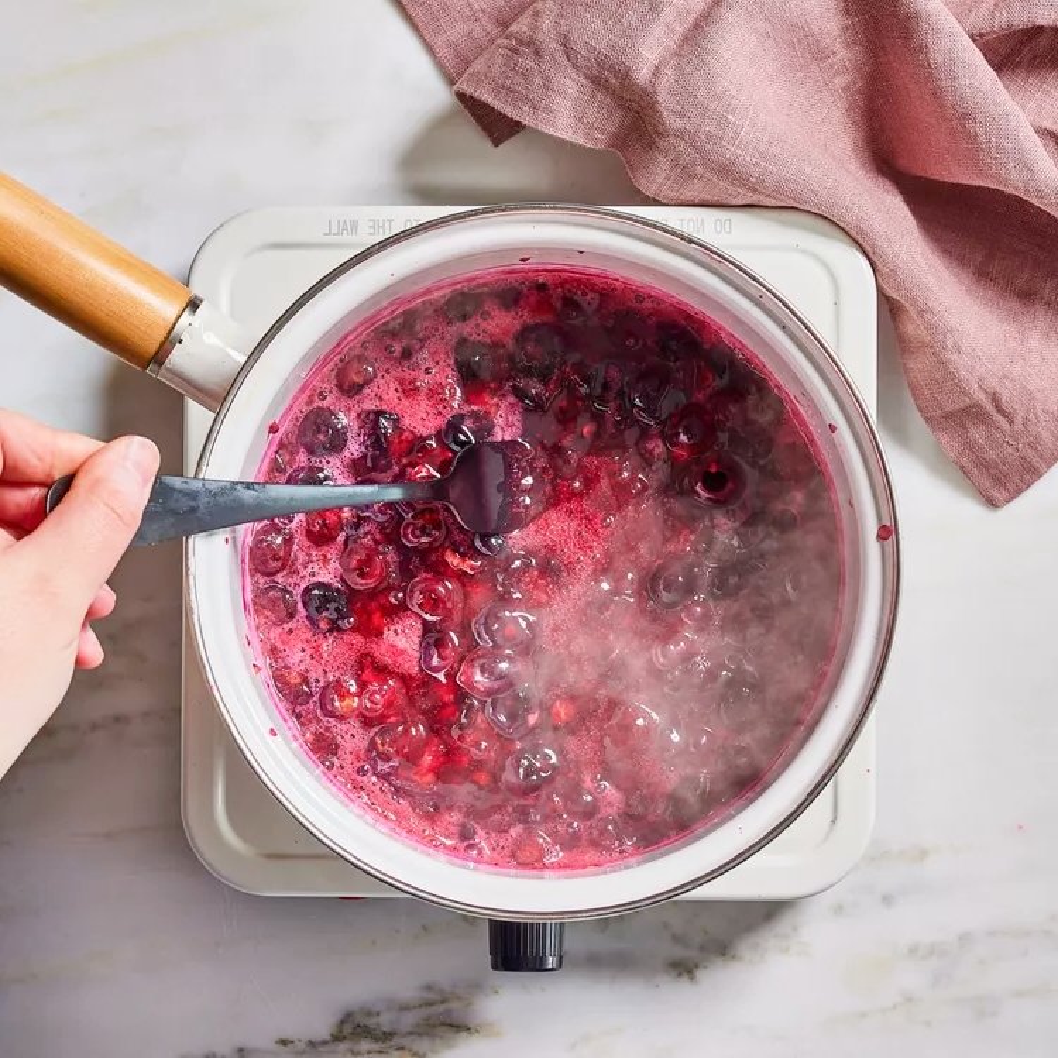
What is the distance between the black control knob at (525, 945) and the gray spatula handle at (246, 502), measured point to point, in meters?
~0.160 m.
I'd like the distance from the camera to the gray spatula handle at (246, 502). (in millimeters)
~484 mm.
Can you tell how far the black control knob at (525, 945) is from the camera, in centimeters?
~53.3 cm.
